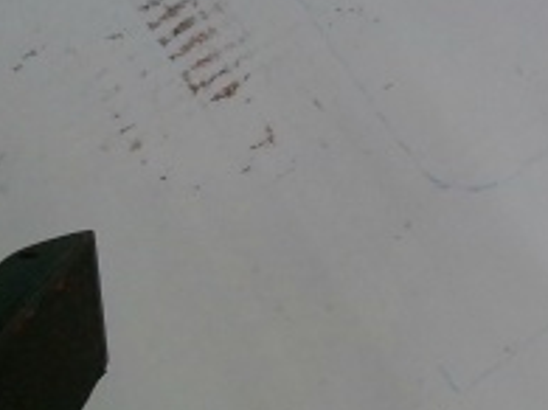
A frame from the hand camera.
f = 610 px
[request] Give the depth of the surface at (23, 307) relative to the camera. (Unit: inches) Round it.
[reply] 3
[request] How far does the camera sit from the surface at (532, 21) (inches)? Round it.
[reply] 14
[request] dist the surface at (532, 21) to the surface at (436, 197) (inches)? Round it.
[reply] 5
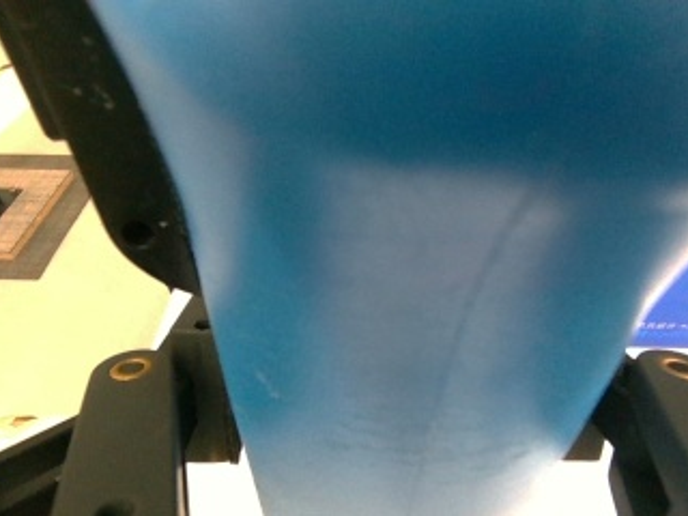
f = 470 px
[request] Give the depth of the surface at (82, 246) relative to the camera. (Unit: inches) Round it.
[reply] 17
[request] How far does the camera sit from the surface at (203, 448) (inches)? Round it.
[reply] 3
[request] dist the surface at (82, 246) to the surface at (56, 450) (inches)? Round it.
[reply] 16
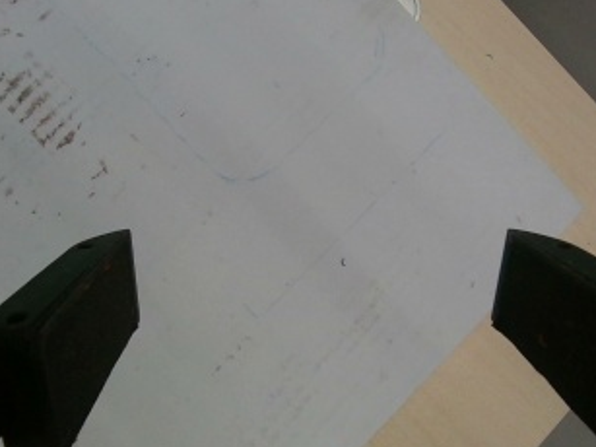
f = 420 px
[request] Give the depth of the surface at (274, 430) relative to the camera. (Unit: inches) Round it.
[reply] 12
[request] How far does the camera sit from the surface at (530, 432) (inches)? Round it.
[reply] 14
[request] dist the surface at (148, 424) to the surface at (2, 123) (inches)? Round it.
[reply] 10
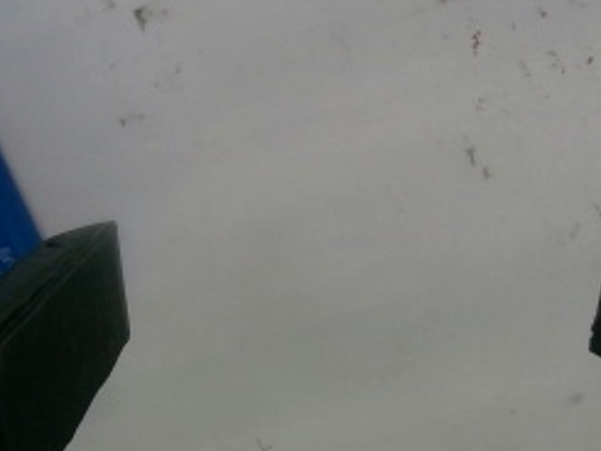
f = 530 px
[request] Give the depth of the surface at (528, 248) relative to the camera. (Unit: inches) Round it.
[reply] 9
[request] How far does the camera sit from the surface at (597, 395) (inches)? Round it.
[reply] 10
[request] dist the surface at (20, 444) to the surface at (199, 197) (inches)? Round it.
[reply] 7
